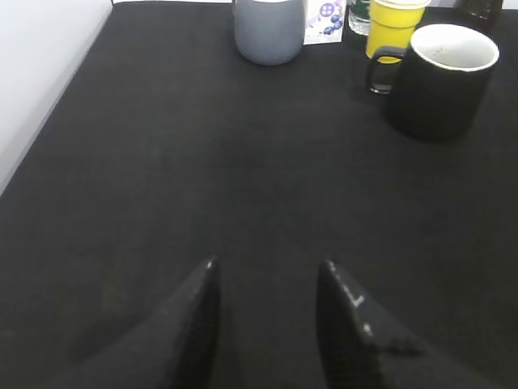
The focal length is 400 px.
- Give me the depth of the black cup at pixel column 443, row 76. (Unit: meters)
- 0.366 meters, roughly.
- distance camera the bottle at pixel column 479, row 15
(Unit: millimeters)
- Its depth is about 536 millimeters.
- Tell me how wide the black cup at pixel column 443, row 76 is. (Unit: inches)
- Just about 4.4 inches.
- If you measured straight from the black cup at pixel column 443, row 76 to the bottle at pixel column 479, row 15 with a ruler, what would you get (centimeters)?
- Just about 24.6 centimeters.
